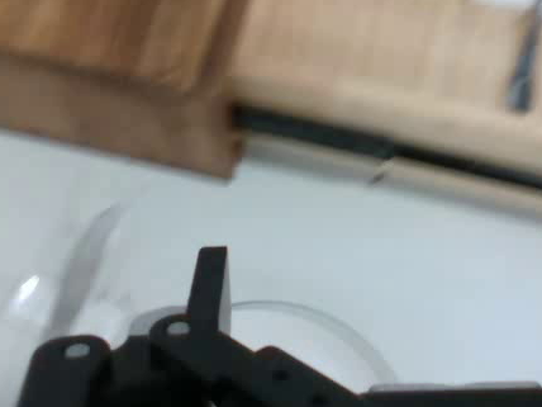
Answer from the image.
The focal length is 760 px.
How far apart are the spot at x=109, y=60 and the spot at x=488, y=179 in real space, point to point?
~25.6 cm
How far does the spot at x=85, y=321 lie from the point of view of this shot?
~49.9 cm
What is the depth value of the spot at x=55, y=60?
~43.9 cm
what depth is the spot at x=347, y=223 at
~54.1 cm
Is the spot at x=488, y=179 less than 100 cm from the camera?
Yes
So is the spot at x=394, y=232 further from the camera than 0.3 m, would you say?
Yes
